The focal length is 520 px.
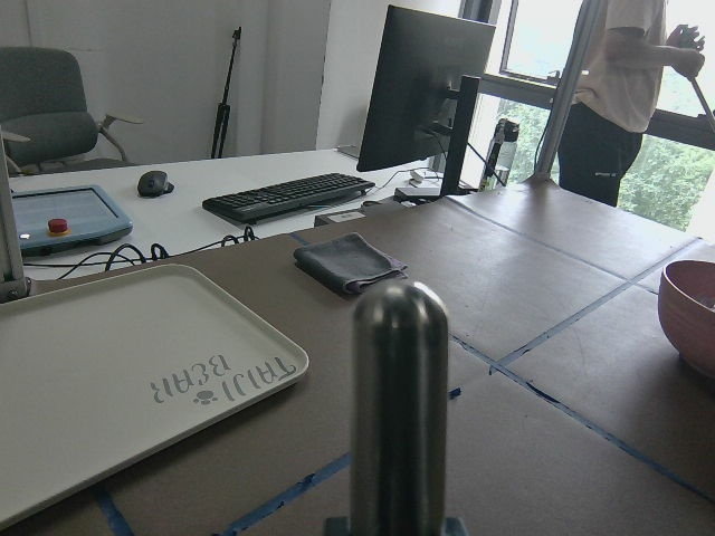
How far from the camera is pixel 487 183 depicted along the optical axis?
135.9 centimetres

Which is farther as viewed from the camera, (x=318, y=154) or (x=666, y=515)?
(x=318, y=154)

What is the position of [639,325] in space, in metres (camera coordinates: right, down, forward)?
(0.385, 0.075, 0.710)

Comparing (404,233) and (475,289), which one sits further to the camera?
(404,233)

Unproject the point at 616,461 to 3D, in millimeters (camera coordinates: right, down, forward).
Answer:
(233, 173, 469)

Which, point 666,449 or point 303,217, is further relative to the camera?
point 303,217

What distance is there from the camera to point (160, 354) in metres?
0.51

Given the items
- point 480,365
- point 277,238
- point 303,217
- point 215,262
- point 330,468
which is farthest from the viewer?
point 303,217

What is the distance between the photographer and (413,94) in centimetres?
111.6

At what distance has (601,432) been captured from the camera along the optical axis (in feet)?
1.65

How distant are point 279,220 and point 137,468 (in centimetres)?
78.9

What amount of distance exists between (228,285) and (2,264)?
0.24 metres

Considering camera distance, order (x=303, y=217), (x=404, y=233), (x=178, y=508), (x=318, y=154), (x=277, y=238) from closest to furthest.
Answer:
(x=178, y=508) < (x=277, y=238) < (x=404, y=233) < (x=303, y=217) < (x=318, y=154)

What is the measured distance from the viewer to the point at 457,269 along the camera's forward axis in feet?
2.59

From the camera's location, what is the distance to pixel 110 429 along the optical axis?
1.379 ft

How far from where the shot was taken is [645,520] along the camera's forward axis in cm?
41.3

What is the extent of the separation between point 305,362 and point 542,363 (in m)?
0.27

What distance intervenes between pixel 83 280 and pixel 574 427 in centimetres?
56.6

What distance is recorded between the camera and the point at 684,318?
1.943ft

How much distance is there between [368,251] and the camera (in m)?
0.77

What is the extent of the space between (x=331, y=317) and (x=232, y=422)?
0.20m

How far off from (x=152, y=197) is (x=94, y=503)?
90.1cm

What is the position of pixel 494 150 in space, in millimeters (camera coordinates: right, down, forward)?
(352, -313, 1344)
